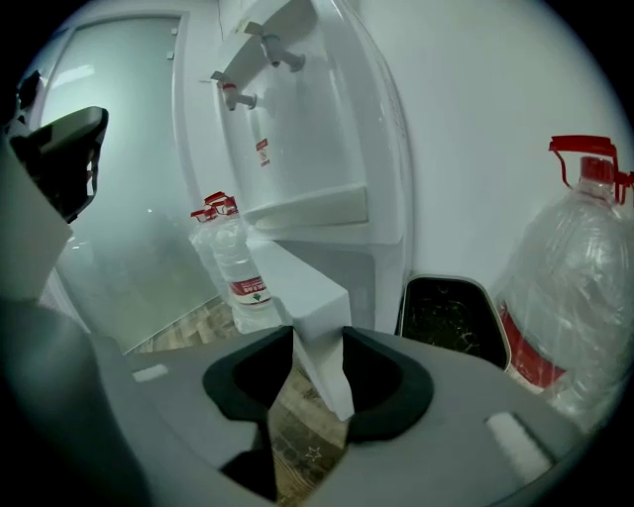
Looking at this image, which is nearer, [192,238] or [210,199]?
[210,199]

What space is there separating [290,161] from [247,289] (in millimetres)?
420

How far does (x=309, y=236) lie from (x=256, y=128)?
21.6cm

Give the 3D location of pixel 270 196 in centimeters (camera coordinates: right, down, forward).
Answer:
(-8.1, -9.5, 24.6)

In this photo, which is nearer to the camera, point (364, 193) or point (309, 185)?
point (364, 193)

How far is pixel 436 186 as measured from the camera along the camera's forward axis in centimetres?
26.7

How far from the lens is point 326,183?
17.6 centimetres

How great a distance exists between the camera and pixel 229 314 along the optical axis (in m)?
0.659

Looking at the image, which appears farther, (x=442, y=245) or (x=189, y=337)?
(x=189, y=337)

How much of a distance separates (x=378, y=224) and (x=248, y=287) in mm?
458

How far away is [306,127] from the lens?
158 mm

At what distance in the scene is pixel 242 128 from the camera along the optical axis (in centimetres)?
21.7

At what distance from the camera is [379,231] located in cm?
14.0

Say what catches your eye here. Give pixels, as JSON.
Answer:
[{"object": "door", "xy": [129, 178]}]

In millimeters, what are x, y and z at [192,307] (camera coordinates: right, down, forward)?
(-741, 335, 705)

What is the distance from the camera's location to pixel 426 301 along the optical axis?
0.329 m

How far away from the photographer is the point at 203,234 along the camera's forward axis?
0.577 metres

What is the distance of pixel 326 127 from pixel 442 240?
13.88 inches
